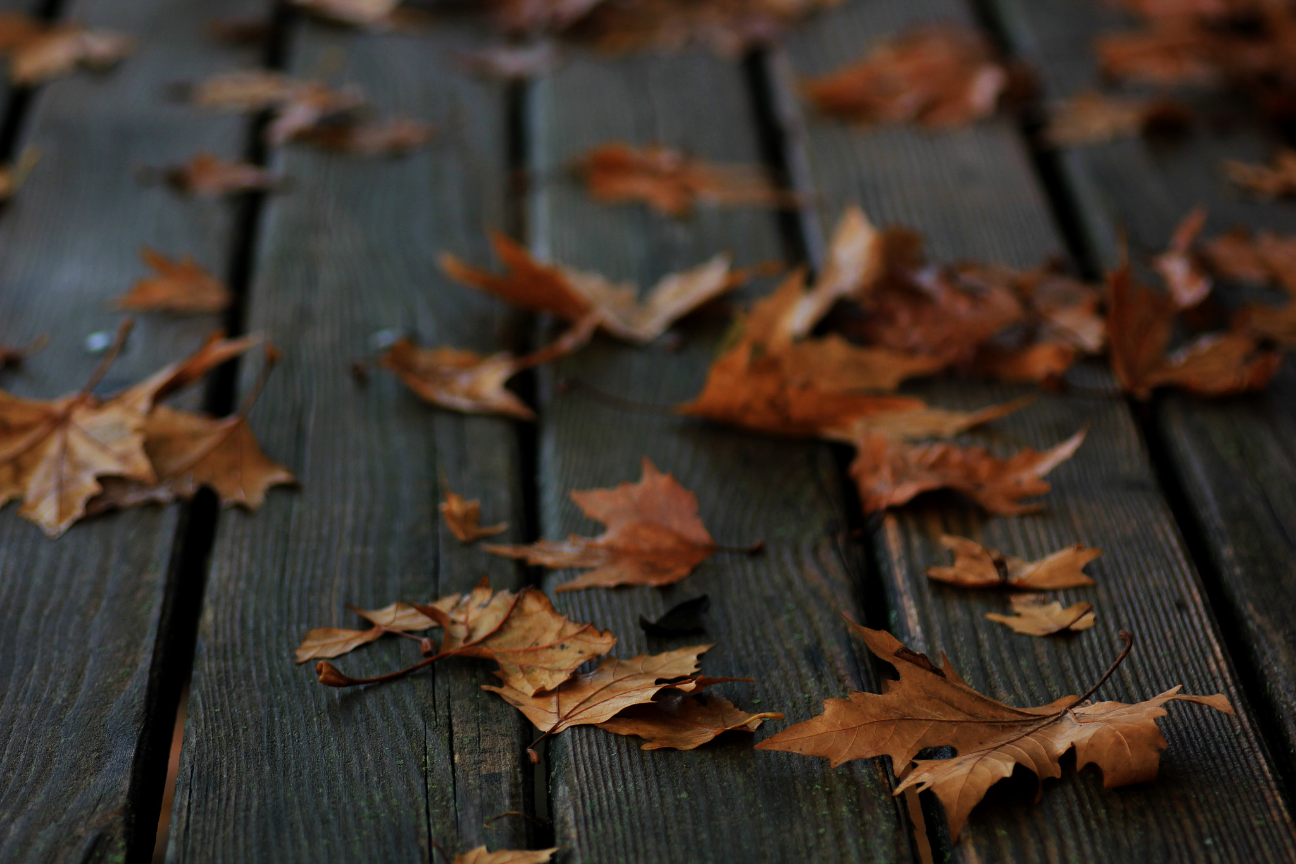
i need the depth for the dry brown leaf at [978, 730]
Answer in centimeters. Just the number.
60.9

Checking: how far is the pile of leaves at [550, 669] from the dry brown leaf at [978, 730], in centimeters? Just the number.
16.0

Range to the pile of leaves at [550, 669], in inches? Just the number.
25.1

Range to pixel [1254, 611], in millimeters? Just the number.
675

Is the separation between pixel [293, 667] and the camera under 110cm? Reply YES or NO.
YES

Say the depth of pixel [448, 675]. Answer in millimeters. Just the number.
644

